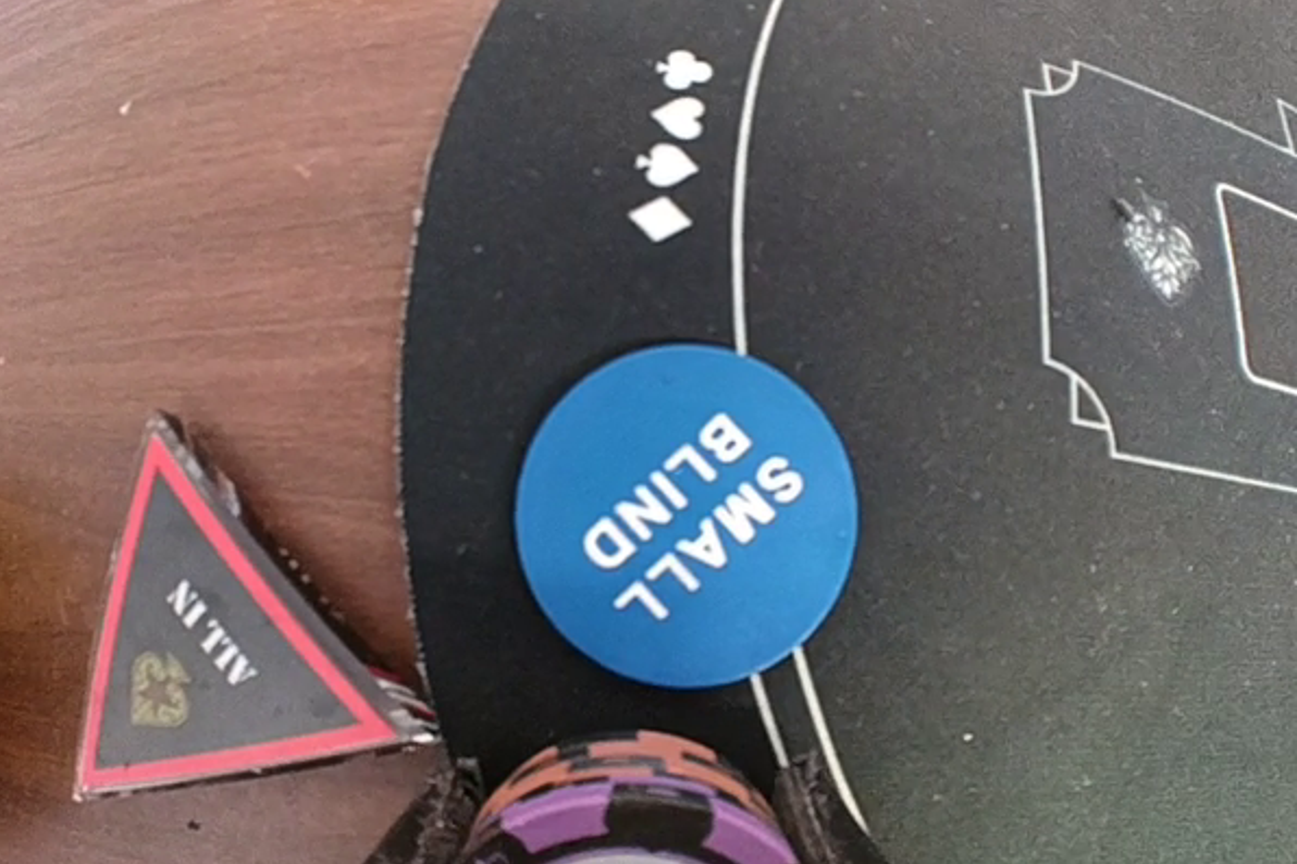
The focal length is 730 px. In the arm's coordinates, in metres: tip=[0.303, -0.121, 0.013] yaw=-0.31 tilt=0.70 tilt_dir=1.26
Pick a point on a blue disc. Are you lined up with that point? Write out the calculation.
Blue disc: at (684, 514)
Where the gripper would land if lowered vertically: (627, 803)
Gap right in the picture ≈ 0.008 m
Gap up in the picture ≈ 0.041 m
Picture right, in the arm's axes = (cos(yaw), sin(yaw)) = (cos(-0.31), sin(-0.31)) = (0.952, -0.305)
Picture up, in the arm's axes = (-sin(yaw), cos(yaw)) = (0.305, 0.952)
Move = gap right × picture right + gap up × picture up = 0.008 × (0.952, -0.305) + 0.041 × (0.305, 0.952) = (0.020, 0.037) m
Target = tip + move = (0.303, -0.121) + (0.020, 0.037) = (0.323, -0.084) m
Distance to move = √(0.020² + 0.037²) = 0.042 m
Lined up (within 0.02 m)? 0.042 ≥ 0.02, so no
